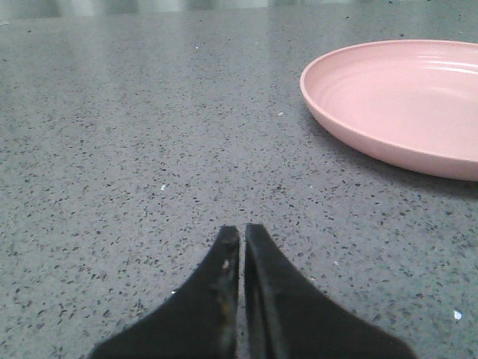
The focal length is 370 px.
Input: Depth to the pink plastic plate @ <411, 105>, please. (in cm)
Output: 29.2 centimeters
